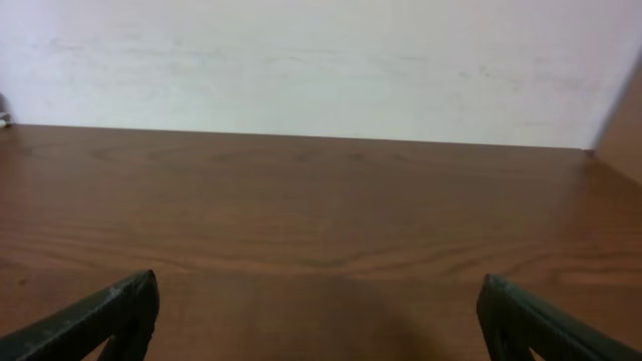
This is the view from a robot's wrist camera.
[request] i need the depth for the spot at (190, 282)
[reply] 12.1 inches
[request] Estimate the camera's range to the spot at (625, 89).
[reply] 22.2 inches
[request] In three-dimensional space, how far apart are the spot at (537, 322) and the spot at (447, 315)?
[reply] 9.7 inches
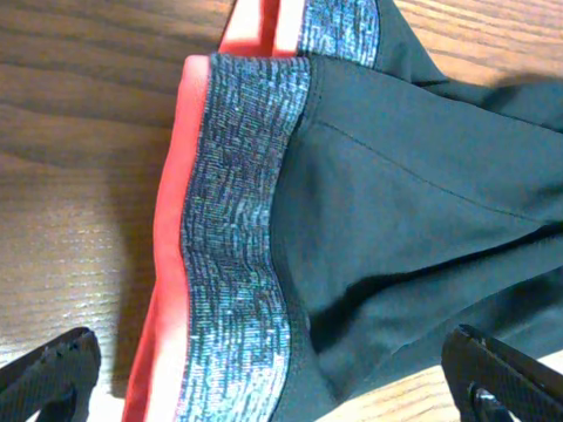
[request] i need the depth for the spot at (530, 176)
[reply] 10.5 inches
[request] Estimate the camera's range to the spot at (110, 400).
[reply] 6.1 inches
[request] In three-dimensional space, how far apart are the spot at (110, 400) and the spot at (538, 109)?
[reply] 12.5 inches
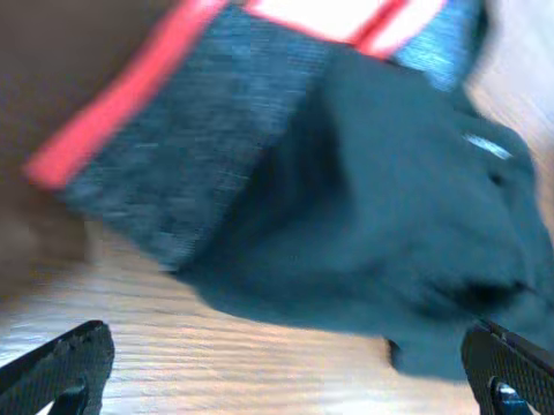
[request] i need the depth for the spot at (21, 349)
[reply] 4.4 inches
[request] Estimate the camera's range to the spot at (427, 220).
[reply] 7.2 inches
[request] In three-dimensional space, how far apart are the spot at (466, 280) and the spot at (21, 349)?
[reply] 9.6 inches
